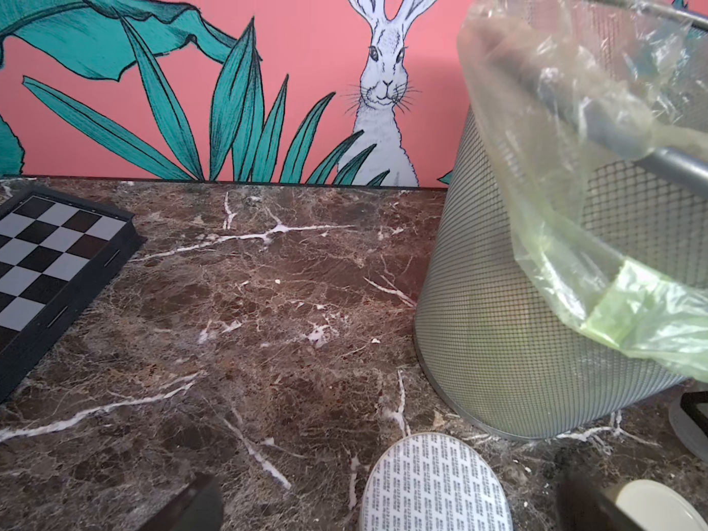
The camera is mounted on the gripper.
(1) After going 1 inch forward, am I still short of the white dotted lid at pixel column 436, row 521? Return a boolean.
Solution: true
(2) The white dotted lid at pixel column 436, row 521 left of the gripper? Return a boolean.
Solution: false
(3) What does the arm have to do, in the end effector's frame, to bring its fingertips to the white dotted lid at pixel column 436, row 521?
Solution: right 1.1 inches, then down 3.7 inches, then forward 2.0 inches
